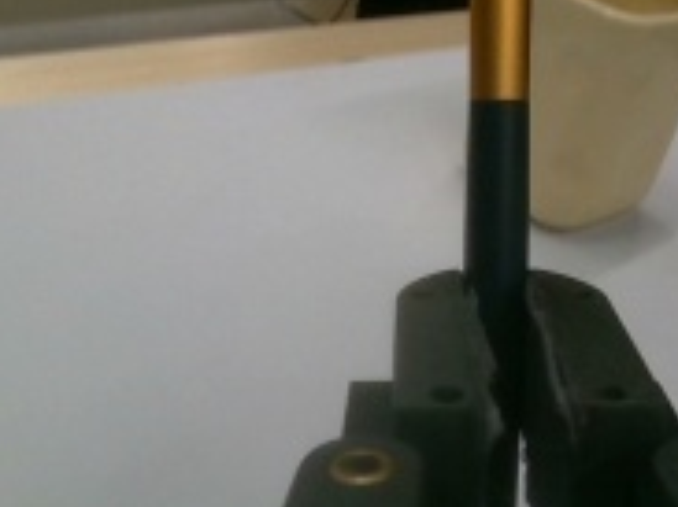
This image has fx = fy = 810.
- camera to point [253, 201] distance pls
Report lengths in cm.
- Maybe 37.7 cm.
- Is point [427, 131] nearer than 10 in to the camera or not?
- no
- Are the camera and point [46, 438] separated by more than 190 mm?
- yes
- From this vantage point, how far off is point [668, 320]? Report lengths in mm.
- It's about 343 mm away.
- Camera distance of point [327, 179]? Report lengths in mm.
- 402 mm from the camera.
